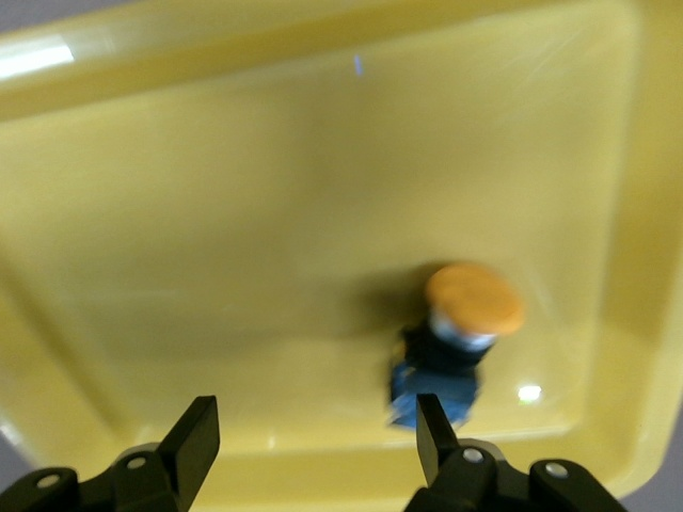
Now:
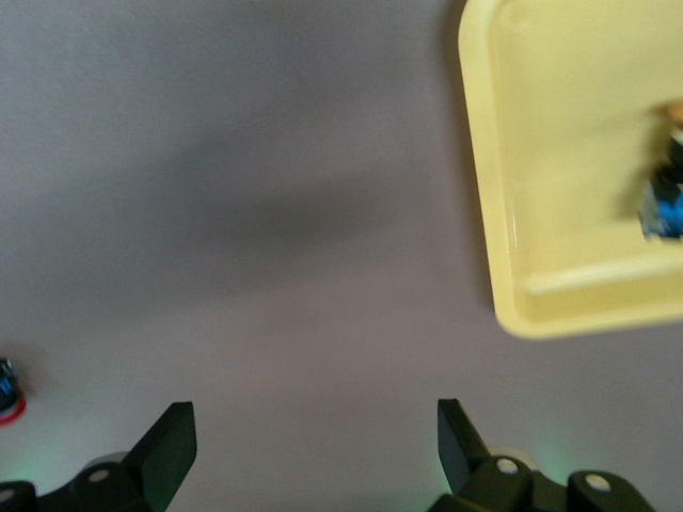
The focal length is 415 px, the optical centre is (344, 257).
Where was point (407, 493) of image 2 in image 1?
out of view
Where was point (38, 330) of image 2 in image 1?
out of view
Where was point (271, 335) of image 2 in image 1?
out of view
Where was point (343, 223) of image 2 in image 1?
out of view
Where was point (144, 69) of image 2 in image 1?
out of view
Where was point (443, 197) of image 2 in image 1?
out of view
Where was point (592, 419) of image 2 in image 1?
out of view
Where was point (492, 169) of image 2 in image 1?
out of view
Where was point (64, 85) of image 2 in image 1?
out of view
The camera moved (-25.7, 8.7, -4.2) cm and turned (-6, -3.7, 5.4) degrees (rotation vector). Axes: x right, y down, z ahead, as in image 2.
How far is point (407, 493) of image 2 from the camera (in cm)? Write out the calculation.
Same point in image 1: out of view, so can't triangulate
Estimated depth ≈ 57.2 cm
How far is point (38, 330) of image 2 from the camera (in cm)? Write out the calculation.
Same point in image 1: out of view, so can't triangulate
Estimated depth ≈ 40.9 cm
